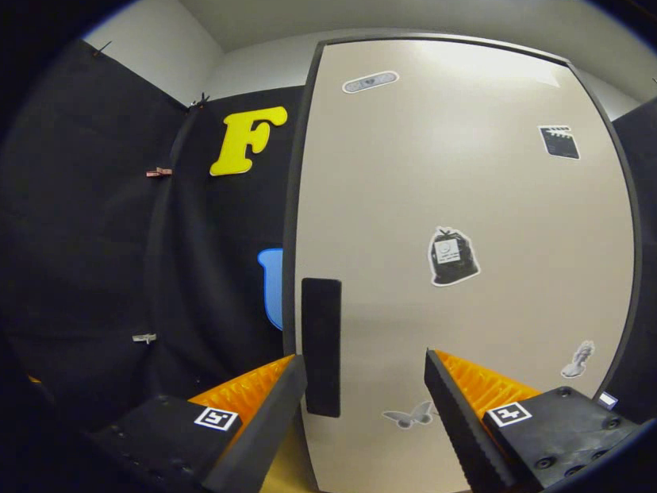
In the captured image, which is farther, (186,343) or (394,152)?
(186,343)

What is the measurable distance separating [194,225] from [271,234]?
274mm

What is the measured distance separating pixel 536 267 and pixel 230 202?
81.4 centimetres

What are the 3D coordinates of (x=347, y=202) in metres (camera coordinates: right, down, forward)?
(0.017, -0.044, 0.220)

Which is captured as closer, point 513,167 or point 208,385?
point 513,167

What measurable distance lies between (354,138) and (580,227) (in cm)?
24.7

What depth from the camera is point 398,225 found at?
20.6 cm

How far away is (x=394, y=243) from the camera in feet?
0.673

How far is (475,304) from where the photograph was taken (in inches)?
7.07

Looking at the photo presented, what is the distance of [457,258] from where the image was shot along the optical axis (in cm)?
18.9

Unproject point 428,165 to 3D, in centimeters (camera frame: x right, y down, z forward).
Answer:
(8.8, -8.3, 20.5)

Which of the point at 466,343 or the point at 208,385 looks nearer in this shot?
the point at 466,343

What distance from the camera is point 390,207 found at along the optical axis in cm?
21.0

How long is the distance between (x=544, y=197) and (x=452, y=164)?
9.8cm

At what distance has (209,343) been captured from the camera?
722mm

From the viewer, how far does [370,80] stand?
0.765 feet

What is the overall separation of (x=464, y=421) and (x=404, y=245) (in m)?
0.159

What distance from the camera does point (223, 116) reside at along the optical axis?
82.6 centimetres

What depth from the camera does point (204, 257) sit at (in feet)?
2.472

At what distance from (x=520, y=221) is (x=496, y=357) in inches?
5.45

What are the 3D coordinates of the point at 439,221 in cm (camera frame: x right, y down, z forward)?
(9.2, -2.4, 19.7)
